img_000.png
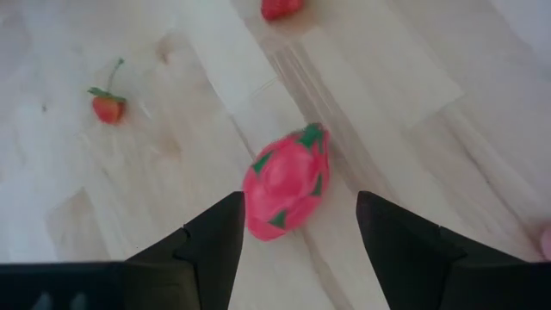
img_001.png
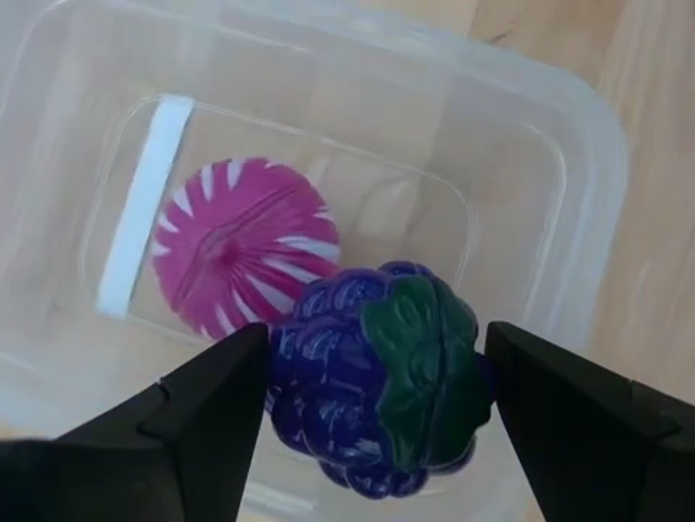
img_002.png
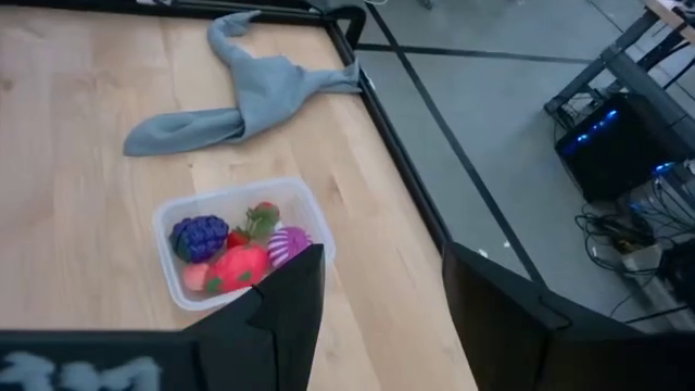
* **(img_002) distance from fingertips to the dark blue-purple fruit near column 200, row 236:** 11.9 inches
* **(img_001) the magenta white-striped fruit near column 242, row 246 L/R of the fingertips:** left
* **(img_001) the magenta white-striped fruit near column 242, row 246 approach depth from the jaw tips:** 1.1 inches
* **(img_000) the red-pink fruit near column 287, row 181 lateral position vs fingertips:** left: 0.2 inches
